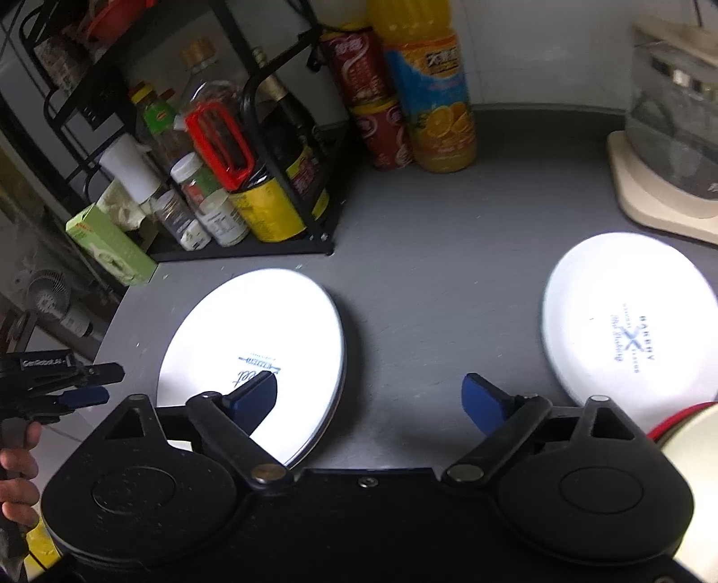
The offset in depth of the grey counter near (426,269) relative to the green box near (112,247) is -85 mm.
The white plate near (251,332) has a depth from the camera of 322 mm.
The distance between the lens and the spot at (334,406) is 237 mm.
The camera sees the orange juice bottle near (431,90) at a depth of 287 mm.
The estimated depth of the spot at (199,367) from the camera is 312 mm.
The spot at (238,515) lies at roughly 43 mm from the camera.
